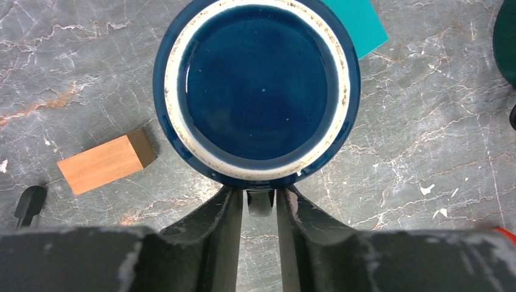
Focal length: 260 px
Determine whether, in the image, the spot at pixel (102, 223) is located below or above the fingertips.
Below.

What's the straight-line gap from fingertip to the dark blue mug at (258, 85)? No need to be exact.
6cm.

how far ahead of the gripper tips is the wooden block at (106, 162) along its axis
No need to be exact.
2cm.

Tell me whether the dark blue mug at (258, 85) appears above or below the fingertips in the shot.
Above.

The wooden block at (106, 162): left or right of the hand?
Left.

